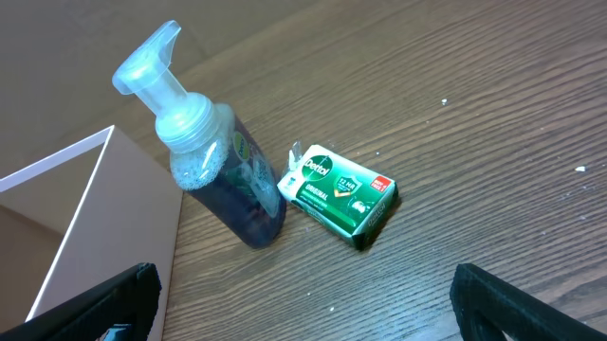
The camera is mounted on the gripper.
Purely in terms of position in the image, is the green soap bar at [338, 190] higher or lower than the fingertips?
In the image, the green soap bar at [338, 190] appears higher than the fingertips.

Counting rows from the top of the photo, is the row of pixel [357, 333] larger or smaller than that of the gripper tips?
The row number is larger for pixel [357, 333].

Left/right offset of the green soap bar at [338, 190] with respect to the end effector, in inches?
For the green soap bar at [338, 190]: 1.1 inches right.

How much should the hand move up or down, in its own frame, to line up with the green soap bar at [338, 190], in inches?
The up/down move of the end effector in its own frame that lines it up with the green soap bar at [338, 190] is 1.7 inches down.

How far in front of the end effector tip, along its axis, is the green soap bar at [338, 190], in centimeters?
Roughly 13.8 centimeters.

